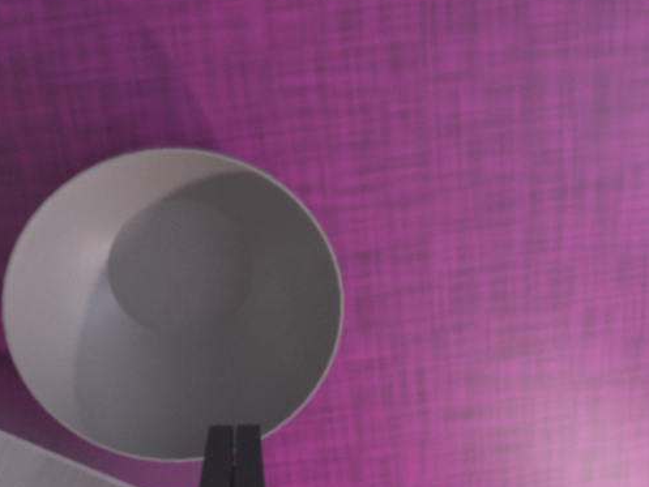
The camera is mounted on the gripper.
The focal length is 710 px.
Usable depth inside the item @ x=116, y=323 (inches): 2.1
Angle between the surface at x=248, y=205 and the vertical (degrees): 48
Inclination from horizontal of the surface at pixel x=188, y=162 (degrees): 53
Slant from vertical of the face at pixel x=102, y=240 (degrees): 53
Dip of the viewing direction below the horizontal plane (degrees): 70
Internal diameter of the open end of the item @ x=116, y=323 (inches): 5.2
